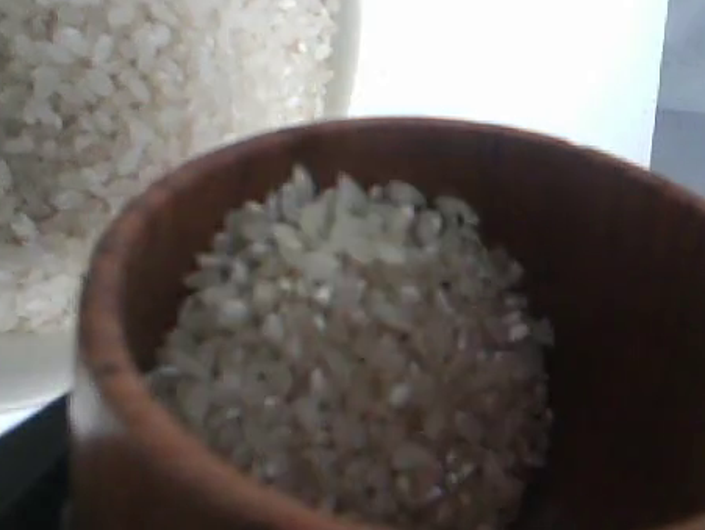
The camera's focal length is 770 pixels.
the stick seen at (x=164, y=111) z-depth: Not found
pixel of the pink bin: Pink bin not found
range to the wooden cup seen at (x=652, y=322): 0.103 m
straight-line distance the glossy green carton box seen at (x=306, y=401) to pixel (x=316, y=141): Not in frame
